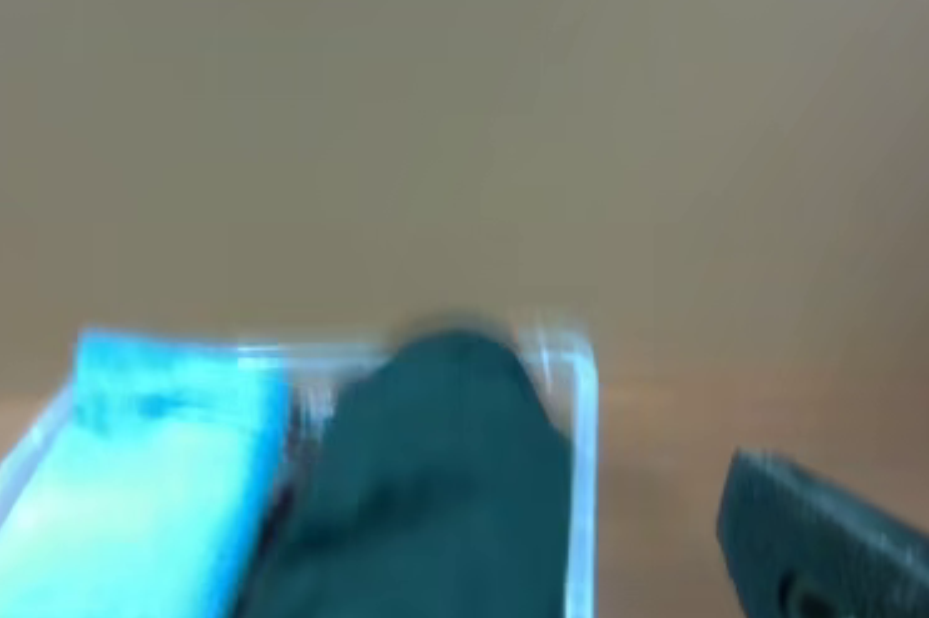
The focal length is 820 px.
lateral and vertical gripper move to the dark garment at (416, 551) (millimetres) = 30 right and 243 down
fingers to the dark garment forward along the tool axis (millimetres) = 206
